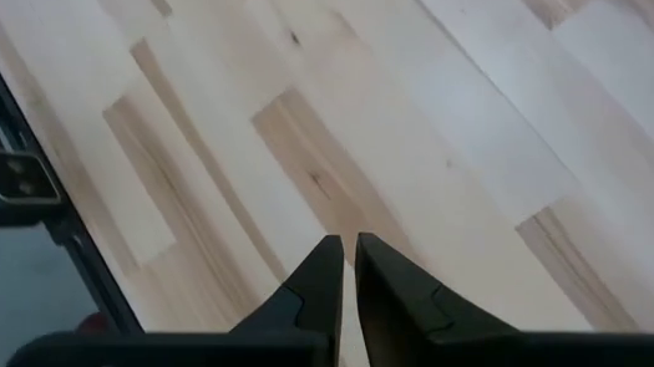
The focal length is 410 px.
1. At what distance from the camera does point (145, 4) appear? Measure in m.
0.291 metres
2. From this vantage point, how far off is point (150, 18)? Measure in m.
0.290 metres
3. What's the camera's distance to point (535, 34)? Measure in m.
0.243 metres
